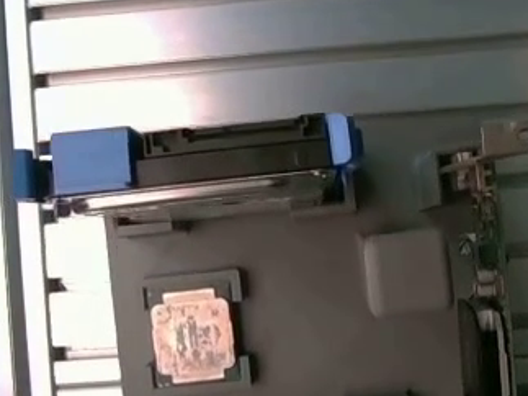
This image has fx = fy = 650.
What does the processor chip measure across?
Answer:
0.043 metres.
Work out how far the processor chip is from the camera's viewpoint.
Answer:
0.348 metres.
